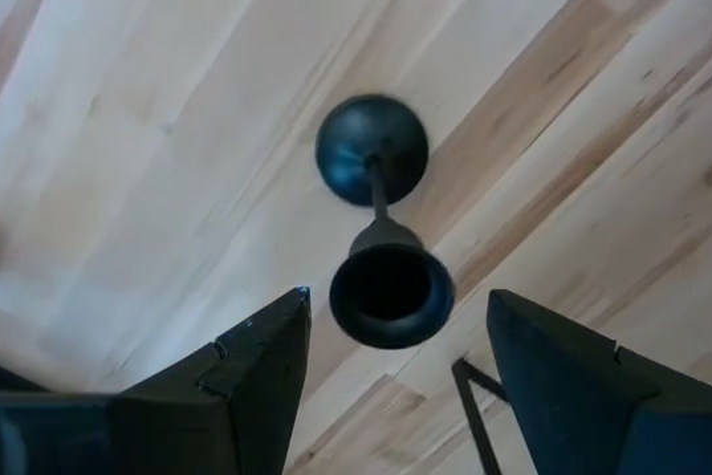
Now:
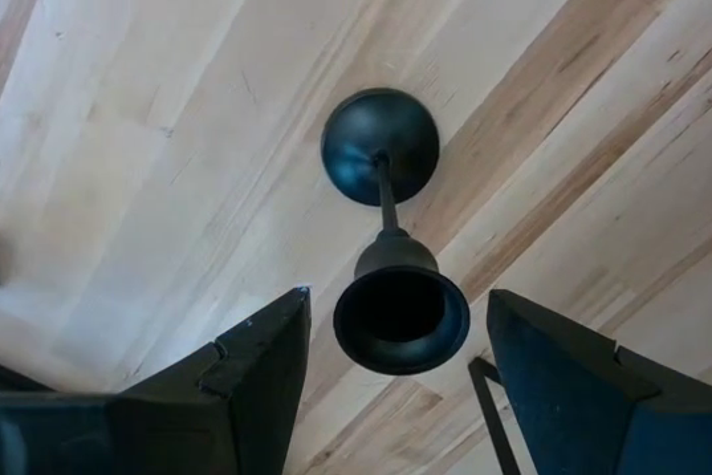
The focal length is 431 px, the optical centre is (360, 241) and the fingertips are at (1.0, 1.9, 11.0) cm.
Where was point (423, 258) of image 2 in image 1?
[412, 240]
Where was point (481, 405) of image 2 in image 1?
[465, 407]
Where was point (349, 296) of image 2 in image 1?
[343, 273]
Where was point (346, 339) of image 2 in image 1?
[341, 314]
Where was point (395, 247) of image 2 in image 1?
[386, 230]
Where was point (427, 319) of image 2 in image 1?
[415, 297]
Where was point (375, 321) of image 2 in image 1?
[367, 299]
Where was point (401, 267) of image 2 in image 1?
[391, 245]
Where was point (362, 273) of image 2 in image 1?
[356, 252]
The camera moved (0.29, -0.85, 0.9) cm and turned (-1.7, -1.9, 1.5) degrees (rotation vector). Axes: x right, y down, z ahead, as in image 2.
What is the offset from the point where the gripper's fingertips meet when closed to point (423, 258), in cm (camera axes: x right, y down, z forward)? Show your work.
Same point in image 1: (412, 240)
Lens distortion: small
With the camera's turn undone = (412, 240) rotated by (1.7, 1.9, -1.5) degrees = (426, 226)
Shift in y = 226 − 258 = -32 px
Pixels from centre = 226 − 241 = -15 px
Depth = (focal length × move down − pixels from centre × move ahead) / shift = (431 × (-0.85) − (-15) × 0.9) / (-32) = (-366.35 − (-13.5)) / (-32) = -352.85 / (-32) = 11.0 cm
Right of the camera = (x − centre x) × depth / focal length = (423 − 360) × 11.0 / 431 = 1.6 cm
Down from the camera = (y − centre y) × depth / focal length = (258 − 241) × 11.0 / 431 = 0.4 cm
From the fingertips = (right, down, depth) − fingertips = (1.6, 0.4, 11.0) − (1.0, 1.9, 11.0) = (0.6, -1.5, 0.0) cm
Would closing now pinch that exact spot? maybe
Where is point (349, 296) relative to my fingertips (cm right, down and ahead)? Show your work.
Same point in image 1: (343, 273)
Lens distortion: small
With the camera's turn undone = (343, 273) rotated by (1.7, 1.9, -1.5) degrees = (358, 260)
Shift in y = 260 − 296 = -36 px
Pixels from centre = 260 − 241 = 19 px
Depth = (focal length × move down − pixels from centre × move ahead) / shift = (431 × (-0.85) − 19 × 0.9) / (-36) = (-366.35 − 17.1) / (-36) = -383.45 / (-36) = 10.7 cm
Right of the camera = (x − centre x) × depth / focal length = (349 − 360) × 10.7 / 431 = -0.3 cm
Down from the camera = (y − centre y) × depth / focal length = (296 − 241) × 10.7 / 431 = 1.4 cm
From the fingertips = (right, down, depth) − fingertips = (-0.3, 1.4, 10.7) − (1.0, 1.9, 11.0) = (-1.3, -0.5, -0.3) cm
Would closing now pinch that exact spot? yes
